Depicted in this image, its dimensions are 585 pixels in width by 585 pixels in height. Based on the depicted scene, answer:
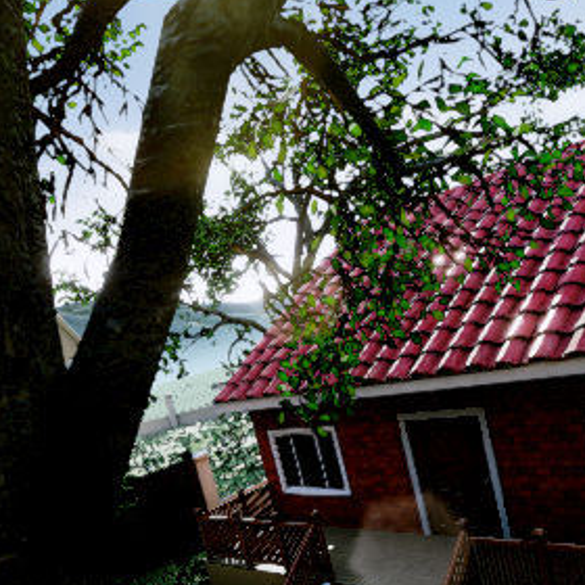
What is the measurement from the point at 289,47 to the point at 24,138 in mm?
1421

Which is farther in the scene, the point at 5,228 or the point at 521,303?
the point at 521,303

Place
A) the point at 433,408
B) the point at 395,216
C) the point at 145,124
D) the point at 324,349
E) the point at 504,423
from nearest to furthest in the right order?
the point at 145,124 → the point at 395,216 → the point at 324,349 → the point at 504,423 → the point at 433,408

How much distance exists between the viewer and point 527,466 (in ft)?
31.2

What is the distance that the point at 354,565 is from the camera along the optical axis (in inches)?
417

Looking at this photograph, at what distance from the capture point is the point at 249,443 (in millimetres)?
28886

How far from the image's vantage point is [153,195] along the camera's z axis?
2370 mm

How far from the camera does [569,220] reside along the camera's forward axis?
1085 cm

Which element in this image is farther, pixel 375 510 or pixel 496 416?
pixel 375 510

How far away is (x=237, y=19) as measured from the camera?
2418mm

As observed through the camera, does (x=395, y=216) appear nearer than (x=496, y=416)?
Yes

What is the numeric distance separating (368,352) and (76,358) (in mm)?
9430

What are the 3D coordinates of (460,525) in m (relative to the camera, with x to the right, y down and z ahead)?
(2.18, 3.02, 8.12)

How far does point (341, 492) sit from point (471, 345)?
4.47 m

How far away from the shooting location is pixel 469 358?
943 centimetres

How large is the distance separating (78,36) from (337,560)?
9.42 metres

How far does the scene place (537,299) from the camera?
9570 millimetres

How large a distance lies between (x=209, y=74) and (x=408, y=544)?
1014cm

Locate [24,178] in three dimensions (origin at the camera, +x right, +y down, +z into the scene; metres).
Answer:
(-0.85, -0.34, 2.31)

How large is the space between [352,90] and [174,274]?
1.77 meters

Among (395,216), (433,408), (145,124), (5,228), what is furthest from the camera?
(433,408)

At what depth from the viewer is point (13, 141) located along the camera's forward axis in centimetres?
229

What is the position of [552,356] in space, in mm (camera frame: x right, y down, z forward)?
(3386, 852, 8401)
